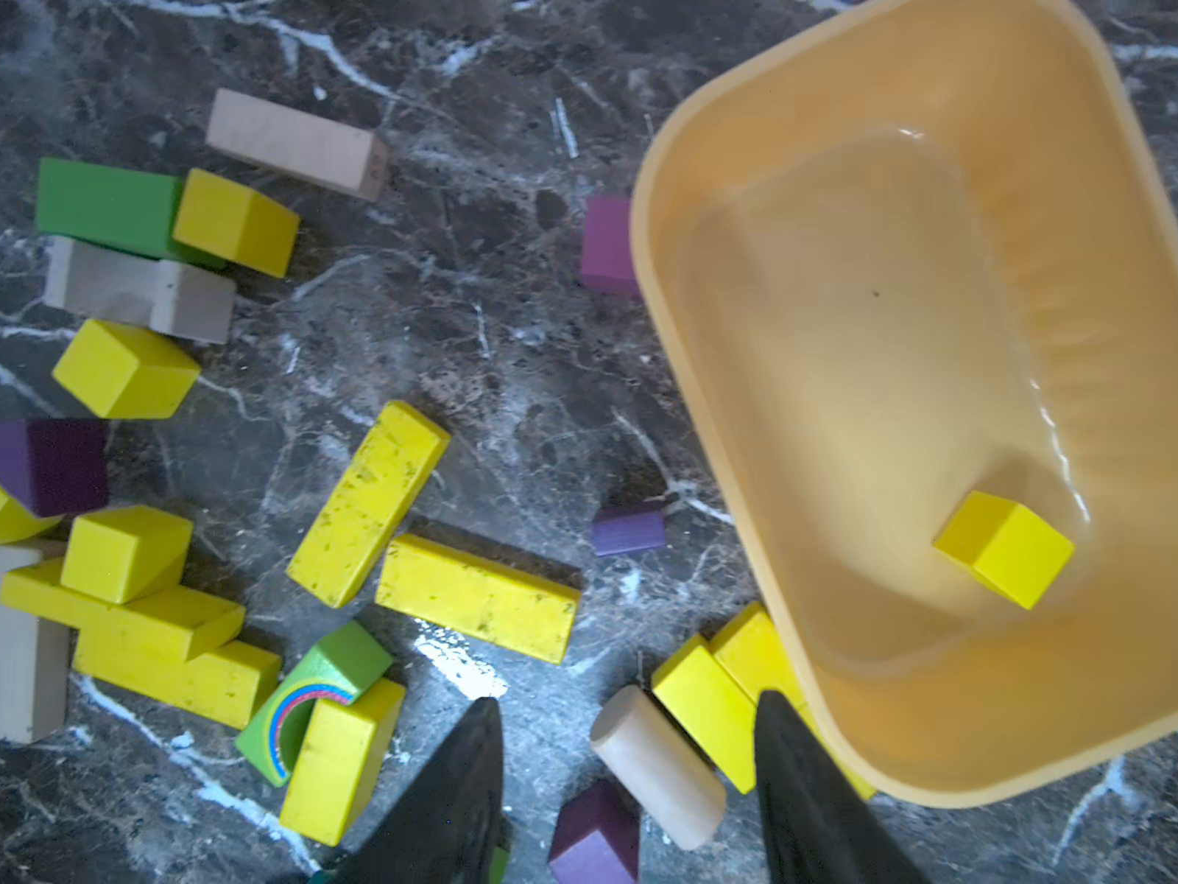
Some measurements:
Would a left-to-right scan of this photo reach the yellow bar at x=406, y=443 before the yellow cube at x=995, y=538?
yes
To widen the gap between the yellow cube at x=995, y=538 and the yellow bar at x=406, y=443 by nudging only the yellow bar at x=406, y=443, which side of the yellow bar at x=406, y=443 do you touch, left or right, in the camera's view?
right
